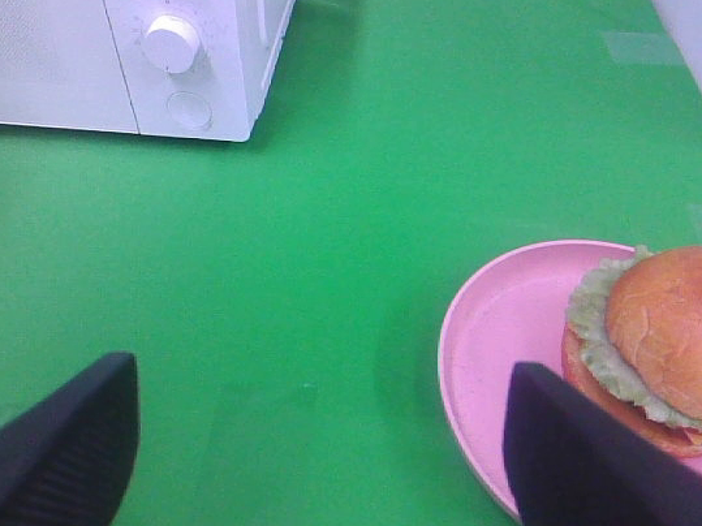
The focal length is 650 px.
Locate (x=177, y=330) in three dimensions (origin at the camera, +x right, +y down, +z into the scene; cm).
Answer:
(-11.4, 4.4, 42.8)

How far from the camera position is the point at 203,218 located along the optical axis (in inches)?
19.33

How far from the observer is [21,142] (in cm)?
54.0

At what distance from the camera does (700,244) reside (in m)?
0.488

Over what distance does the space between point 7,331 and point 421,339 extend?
0.886ft

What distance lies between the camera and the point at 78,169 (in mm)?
520

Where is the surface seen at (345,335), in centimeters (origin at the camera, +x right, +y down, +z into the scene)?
(-0.4, 4.7, 42.9)

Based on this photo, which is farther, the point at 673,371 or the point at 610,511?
the point at 673,371

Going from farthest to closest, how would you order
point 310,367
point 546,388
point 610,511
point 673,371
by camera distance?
1. point 310,367
2. point 673,371
3. point 546,388
4. point 610,511

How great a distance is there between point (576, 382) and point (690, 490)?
315mm

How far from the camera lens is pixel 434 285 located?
1.501 feet

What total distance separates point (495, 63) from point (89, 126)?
1.244 feet

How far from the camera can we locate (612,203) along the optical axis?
1.683 ft

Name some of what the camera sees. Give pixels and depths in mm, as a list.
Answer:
- burger (673, 341): 337 mm
- round pink plate (498, 333): 426 mm

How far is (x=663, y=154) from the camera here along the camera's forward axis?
0.553 m

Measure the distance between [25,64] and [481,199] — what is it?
36.1cm

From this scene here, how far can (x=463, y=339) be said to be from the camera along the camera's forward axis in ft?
1.385

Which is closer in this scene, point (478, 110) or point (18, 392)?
point (18, 392)
